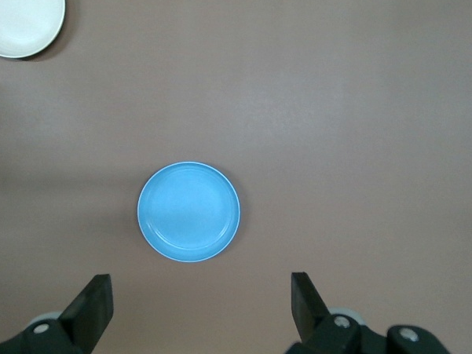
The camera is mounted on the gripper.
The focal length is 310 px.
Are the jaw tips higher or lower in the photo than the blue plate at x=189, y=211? lower
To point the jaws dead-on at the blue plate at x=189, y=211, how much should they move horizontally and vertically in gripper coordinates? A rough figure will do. 5 centimeters to the left / 8 centimeters down
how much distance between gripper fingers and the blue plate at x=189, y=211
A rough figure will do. 44 centimeters
